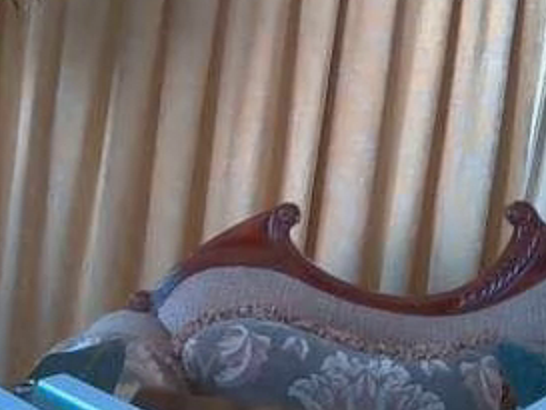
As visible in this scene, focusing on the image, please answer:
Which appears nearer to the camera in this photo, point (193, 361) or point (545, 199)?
point (193, 361)

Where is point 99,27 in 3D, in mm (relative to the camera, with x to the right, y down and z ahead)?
(-540, -553, 2415)

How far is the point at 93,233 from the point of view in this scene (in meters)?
2.496

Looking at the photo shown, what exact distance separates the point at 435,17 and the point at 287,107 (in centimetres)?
52.5

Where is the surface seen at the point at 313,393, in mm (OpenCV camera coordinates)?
(80, 380, 1612)

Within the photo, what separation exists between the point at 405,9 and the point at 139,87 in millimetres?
852

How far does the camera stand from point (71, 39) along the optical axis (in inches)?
95.25

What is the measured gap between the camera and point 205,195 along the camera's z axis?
2.469 m

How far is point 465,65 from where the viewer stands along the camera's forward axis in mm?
2373

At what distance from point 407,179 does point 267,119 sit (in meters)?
0.467

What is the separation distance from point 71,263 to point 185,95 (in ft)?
2.113

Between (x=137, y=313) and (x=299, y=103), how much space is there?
874 mm

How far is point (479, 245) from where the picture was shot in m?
2.400

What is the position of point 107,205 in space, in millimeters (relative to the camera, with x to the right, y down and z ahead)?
(-524, -2, 2483)

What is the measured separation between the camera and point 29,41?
7.939ft

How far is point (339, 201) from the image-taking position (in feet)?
7.942

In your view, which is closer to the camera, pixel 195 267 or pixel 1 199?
pixel 195 267

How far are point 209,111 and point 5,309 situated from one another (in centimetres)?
88.9

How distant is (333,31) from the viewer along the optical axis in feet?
7.821

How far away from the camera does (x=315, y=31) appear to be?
7.829 ft

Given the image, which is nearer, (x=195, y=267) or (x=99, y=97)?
(x=195, y=267)

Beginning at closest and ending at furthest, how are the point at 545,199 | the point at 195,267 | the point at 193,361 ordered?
1. the point at 193,361
2. the point at 195,267
3. the point at 545,199

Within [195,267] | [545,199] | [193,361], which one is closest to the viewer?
[193,361]
